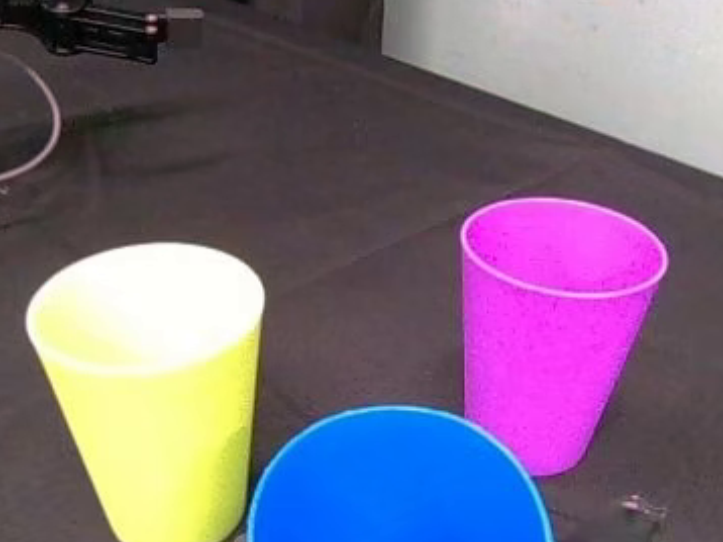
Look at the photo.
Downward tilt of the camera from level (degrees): 31
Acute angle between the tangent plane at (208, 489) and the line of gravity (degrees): 9
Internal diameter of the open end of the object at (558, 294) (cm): 6.3
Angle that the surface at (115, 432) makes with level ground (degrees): 81
